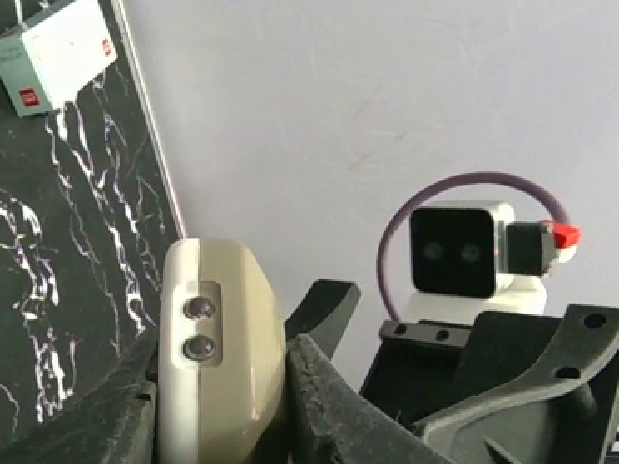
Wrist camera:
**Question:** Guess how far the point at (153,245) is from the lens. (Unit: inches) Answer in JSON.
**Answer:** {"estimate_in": 26.6}

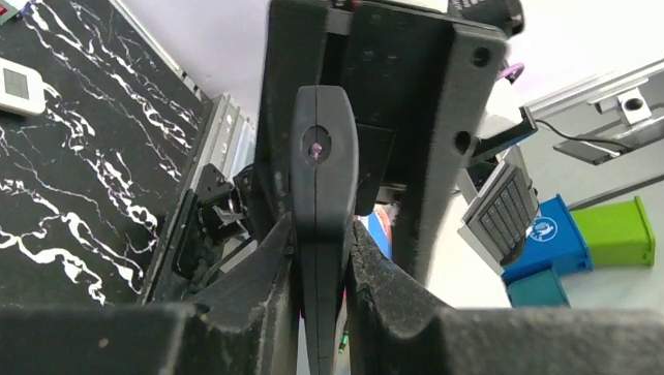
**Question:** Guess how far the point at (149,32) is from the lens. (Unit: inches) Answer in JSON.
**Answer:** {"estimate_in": 27.9}

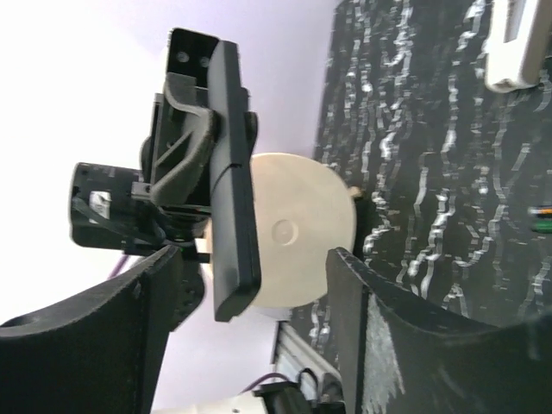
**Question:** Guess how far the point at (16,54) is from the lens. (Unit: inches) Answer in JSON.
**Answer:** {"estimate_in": 25.1}

